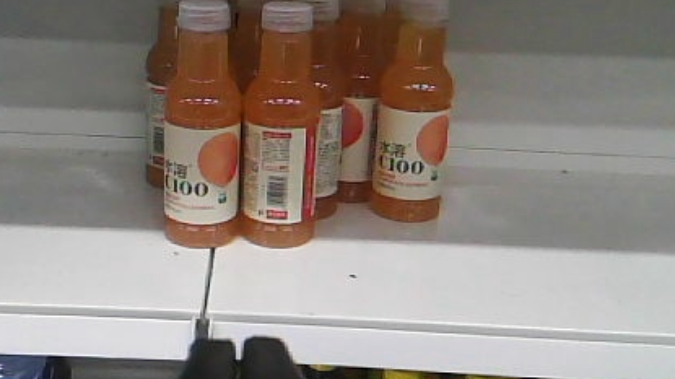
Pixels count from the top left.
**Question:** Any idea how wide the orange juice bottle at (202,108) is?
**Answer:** 5.9 cm

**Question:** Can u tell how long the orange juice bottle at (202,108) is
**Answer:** 19.6 cm

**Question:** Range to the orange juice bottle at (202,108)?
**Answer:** 62.3 cm

